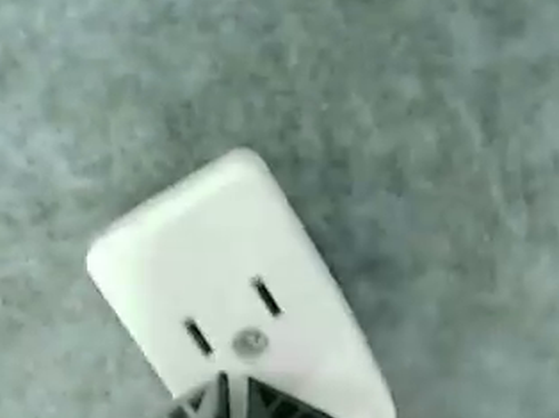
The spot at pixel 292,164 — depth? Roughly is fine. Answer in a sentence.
The camera sees the spot at pixel 292,164 at a depth of 13 cm.
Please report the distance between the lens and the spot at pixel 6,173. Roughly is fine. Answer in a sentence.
Seen from the camera, the spot at pixel 6,173 lies at a depth of 13 cm.
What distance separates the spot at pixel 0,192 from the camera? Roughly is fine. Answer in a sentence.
From the lens, the spot at pixel 0,192 is about 13 cm away.
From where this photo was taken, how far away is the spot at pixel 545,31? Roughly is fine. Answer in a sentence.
From the lens, the spot at pixel 545,31 is about 13 cm away.
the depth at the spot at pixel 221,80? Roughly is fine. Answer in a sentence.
The image puts the spot at pixel 221,80 at a depth of 13 cm.
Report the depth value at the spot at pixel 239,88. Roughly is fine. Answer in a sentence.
The depth of the spot at pixel 239,88 is 13 cm.
